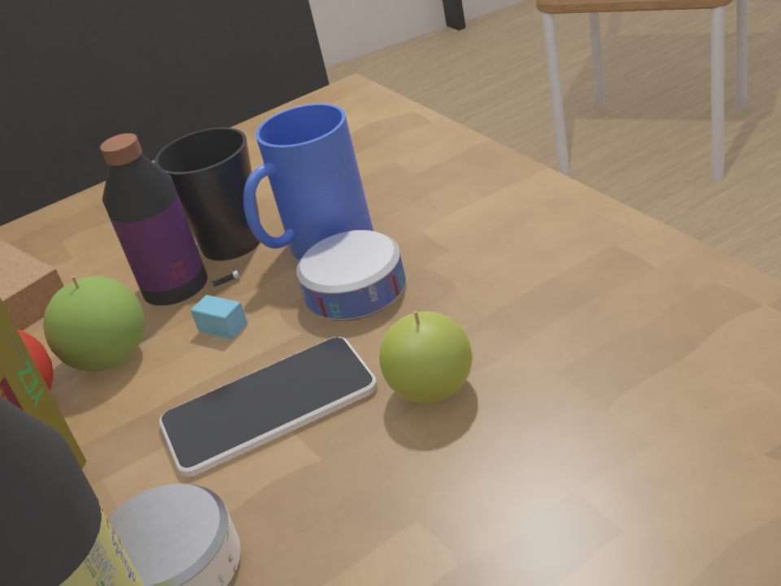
Find which of the cup @ [212, 189] and the phone @ [265, 405] lies farther from the camera. Format: JSON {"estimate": "cup"}
Find which of the bottle @ [150, 224] and the surface at [157, 566] lies farther from the camera. Format: JSON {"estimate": "bottle @ [150, 224]"}
Find which of the surface at [526, 474] and the can @ [351, 275] lies farther from the camera. Format: JSON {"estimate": "can @ [351, 275]"}
Find which of the surface at [255, 380] and the surface at [49, 548] lies farther from the camera. Format: JSON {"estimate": "surface at [255, 380]"}
Find which of the surface at [174, 259] and the surface at [0, 304] lies farther from the camera. Format: JSON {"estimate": "surface at [174, 259]"}
Is the gap between the camera and the surface at [19, 67] smaller than 200 centimetres? Format: JSON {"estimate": true}
